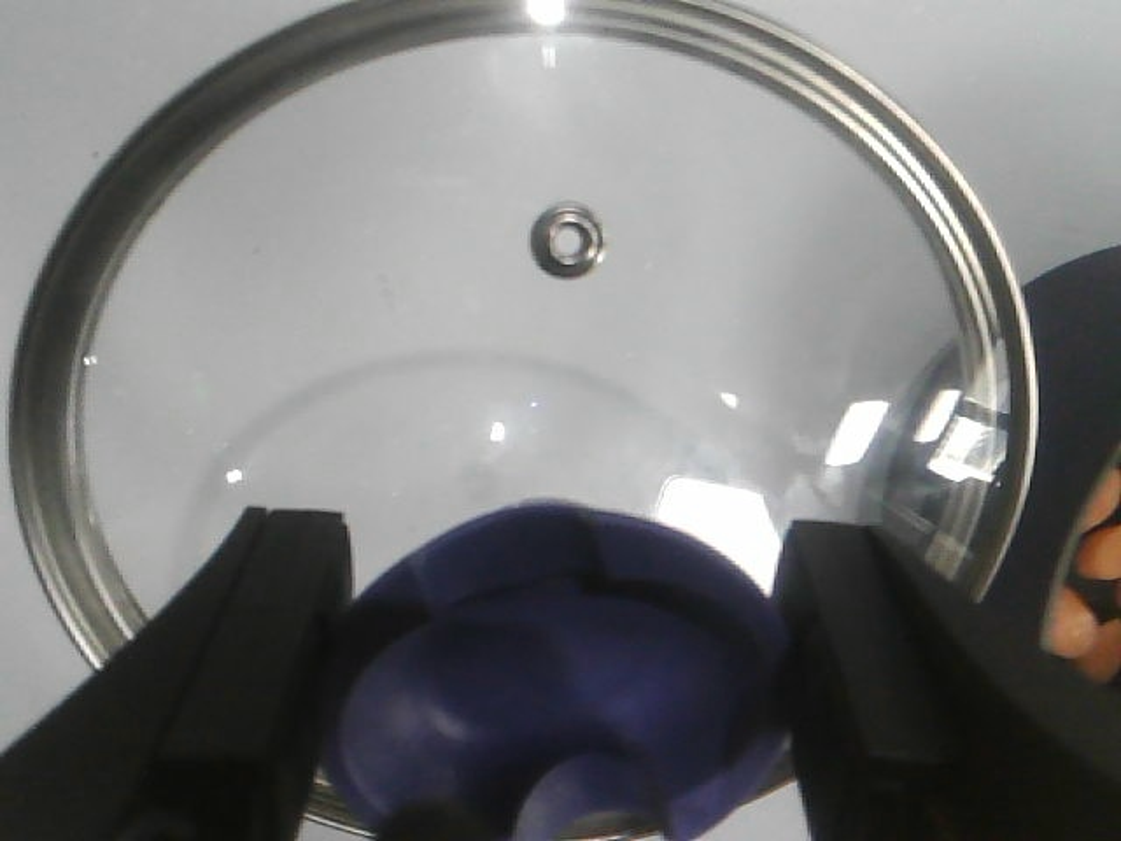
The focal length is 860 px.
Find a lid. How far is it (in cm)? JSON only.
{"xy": [375, 281], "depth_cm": 23.6}
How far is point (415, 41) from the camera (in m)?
0.17
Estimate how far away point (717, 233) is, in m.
0.25
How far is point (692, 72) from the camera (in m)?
0.24
